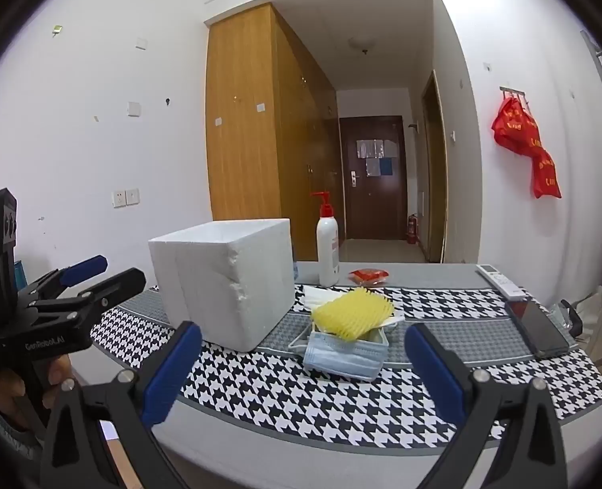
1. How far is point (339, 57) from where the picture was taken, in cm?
It's 233.6 cm away.
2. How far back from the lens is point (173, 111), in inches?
It's 51.9 in away.
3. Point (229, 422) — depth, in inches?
It's 7.7 in away.
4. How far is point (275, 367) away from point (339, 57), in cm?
Roughly 324.6 cm in a straight line.
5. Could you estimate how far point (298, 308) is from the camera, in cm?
Looks like 43.9 cm.
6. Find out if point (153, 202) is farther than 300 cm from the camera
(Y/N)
N
